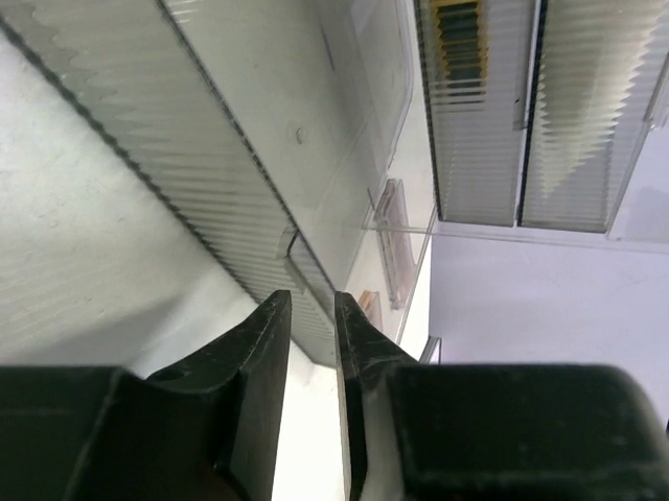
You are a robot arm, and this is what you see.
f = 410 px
Query: From the camera's point of view, which is nearer: the point at column 239, row 376 or the point at column 148, row 354?
Result: the point at column 239, row 376
Query: What is the depth value of the point at column 70, row 139? Round it.
Result: 0.11 m
Query: Is the point at column 511, row 340 out past 1.3 m from the camera?
Result: no
Query: what is distance of the point at column 221, row 129 to the camera
Round it.
Result: 0.10 m
